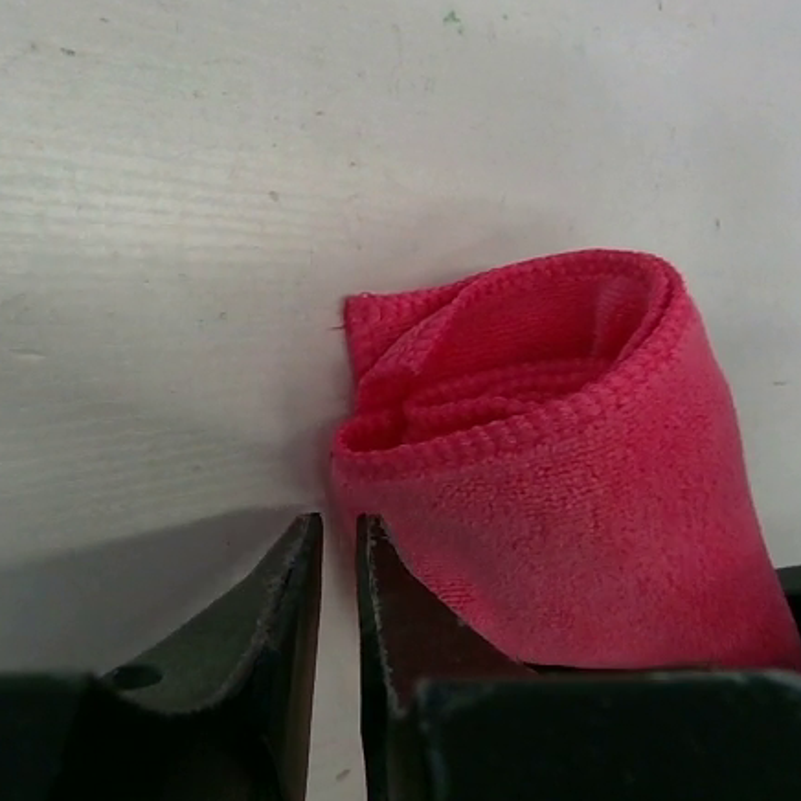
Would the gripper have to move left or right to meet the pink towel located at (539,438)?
right
